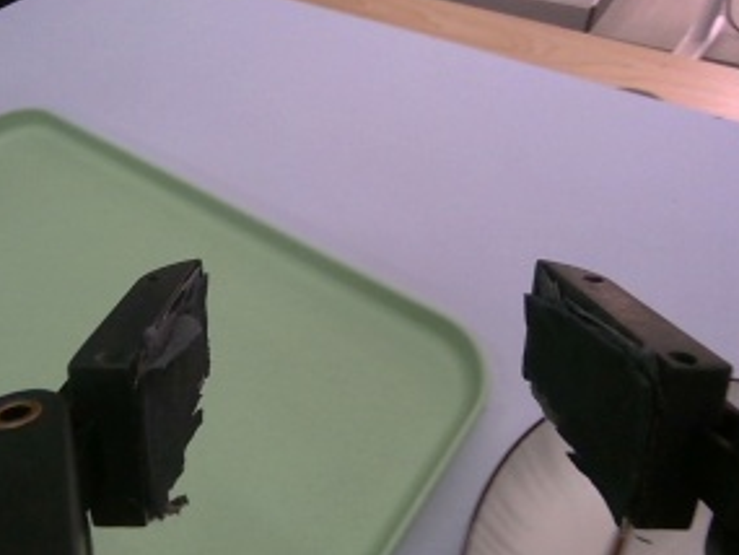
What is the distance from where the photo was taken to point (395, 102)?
1.267 feet

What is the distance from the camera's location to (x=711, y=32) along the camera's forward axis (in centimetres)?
151.6

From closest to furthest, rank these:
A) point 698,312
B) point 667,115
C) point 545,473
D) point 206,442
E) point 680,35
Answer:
point 545,473, point 206,442, point 698,312, point 667,115, point 680,35

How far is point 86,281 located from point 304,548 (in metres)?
0.181

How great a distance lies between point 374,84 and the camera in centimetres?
40.1

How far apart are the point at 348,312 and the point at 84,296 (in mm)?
140

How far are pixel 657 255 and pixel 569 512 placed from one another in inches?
5.91

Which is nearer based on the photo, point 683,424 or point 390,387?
point 683,424

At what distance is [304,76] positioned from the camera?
0.411 m

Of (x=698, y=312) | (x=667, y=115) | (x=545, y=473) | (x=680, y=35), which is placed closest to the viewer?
(x=545, y=473)

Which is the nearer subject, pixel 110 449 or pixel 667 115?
pixel 110 449

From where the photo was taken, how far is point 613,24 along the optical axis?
1.629 metres

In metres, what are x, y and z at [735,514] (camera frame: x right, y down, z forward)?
(0.041, 0.027, 0.068)

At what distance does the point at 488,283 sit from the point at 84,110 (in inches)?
12.45

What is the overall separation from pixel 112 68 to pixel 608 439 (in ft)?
1.521

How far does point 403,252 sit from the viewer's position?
30.0 centimetres

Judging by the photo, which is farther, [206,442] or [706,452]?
[206,442]

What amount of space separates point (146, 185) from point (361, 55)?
195 mm

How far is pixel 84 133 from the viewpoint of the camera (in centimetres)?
36.1

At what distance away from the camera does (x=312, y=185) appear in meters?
0.336

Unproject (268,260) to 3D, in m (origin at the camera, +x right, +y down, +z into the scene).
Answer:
(-0.054, -0.009, 0.296)

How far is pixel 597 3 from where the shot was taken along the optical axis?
1.613 m

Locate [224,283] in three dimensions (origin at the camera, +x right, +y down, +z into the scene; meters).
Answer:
(-0.076, 0.003, 0.287)
